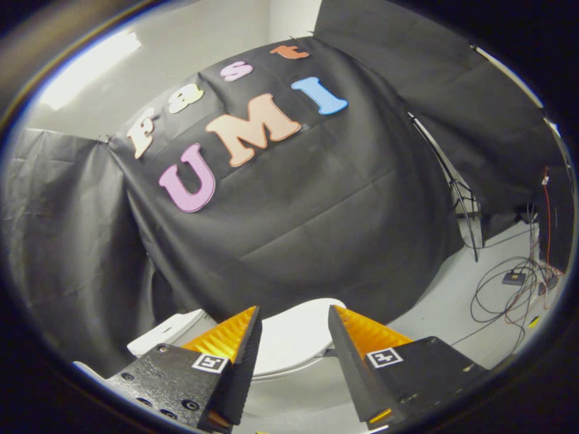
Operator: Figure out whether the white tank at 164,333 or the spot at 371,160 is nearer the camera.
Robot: The white tank at 164,333.
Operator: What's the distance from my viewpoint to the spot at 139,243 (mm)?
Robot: Approximately 735 mm.
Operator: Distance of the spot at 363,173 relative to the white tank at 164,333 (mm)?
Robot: Approximately 896 mm.
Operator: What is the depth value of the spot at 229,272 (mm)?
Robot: Approximately 750 mm.
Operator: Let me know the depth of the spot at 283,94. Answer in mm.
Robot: Approximately 730 mm.
